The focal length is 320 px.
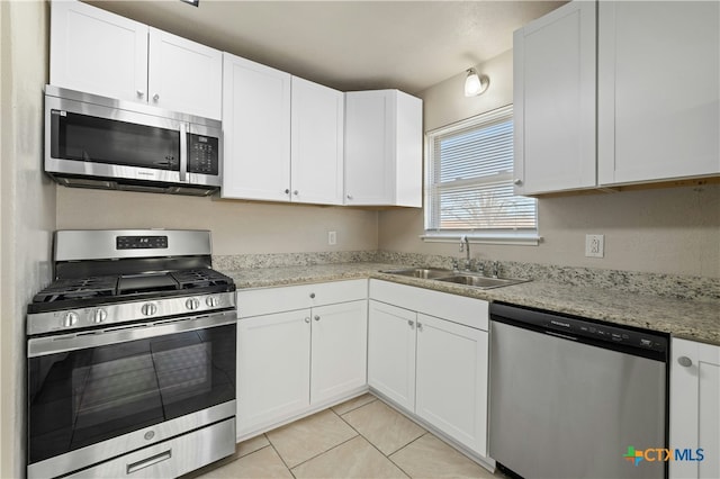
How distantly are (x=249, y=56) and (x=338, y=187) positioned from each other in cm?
109

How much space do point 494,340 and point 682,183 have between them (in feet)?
3.53

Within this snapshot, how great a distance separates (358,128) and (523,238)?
1.47m

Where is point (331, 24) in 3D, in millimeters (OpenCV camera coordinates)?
(-169, -1266, 1856)

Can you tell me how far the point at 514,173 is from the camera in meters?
1.77

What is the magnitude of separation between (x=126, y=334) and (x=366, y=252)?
2020 mm

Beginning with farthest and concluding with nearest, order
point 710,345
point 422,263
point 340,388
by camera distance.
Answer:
point 422,263 → point 340,388 → point 710,345

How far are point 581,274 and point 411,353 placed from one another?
3.51ft

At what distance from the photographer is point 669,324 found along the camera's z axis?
1.05 m

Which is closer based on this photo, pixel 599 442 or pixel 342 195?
pixel 599 442

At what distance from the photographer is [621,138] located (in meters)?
1.37

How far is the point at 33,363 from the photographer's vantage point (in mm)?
1182

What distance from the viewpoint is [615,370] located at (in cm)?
115

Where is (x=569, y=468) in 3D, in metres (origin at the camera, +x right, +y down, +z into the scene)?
(0.85, 0.92, 1.28)

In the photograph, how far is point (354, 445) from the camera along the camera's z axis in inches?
70.3

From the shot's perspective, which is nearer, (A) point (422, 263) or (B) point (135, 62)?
(B) point (135, 62)

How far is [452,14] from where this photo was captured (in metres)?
1.76

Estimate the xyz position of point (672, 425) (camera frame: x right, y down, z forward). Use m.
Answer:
(1.03, 0.61, 1.04)

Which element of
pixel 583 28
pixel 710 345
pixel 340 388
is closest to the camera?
pixel 710 345

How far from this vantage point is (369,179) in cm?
251

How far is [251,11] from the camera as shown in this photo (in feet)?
5.75

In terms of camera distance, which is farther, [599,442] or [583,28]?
[583,28]

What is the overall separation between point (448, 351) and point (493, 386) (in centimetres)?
28
